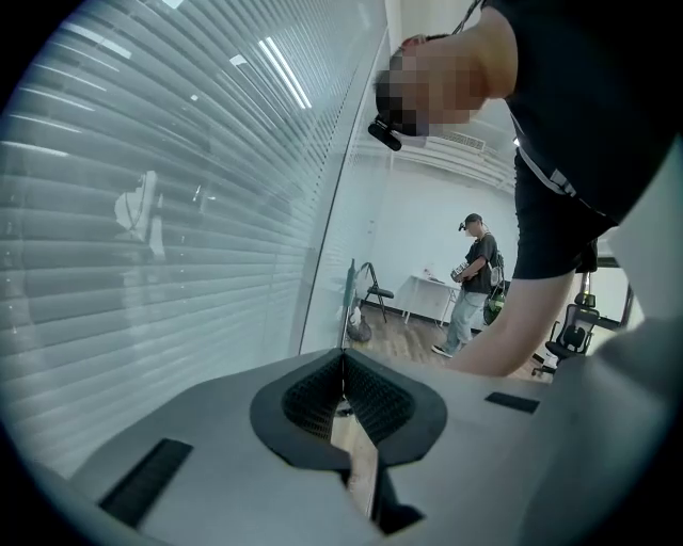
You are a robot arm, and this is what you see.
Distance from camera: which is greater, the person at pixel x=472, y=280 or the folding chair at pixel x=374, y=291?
folding chair
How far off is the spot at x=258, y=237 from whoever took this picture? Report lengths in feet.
0.8
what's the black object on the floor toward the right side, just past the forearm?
It's a black office chair.
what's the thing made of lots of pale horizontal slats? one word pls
Blinds
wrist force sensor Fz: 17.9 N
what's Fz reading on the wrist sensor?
17.9 N
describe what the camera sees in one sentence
A fisheye view over a grey gripper in a white room, with someone in a dark top leaning in close at the upper right and another person in a cap standing near a white table in the background.
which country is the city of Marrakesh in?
Morocco
